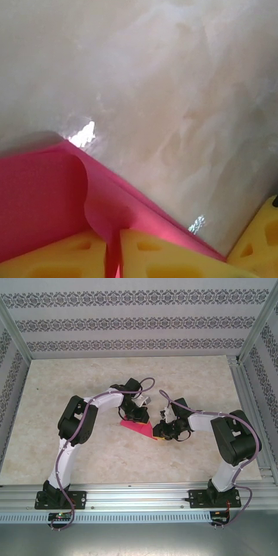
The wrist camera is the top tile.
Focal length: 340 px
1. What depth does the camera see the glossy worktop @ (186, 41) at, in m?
That's 0.092 m.
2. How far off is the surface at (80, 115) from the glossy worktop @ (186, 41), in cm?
It comes to 3.7 cm.
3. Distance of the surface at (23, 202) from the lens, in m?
The depth is 0.072 m.
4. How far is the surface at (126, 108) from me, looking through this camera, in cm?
Roughly 8.6 cm from the viewpoint.
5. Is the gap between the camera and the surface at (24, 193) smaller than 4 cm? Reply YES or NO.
NO
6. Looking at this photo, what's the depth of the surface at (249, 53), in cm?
I'd estimate 11.2 cm.
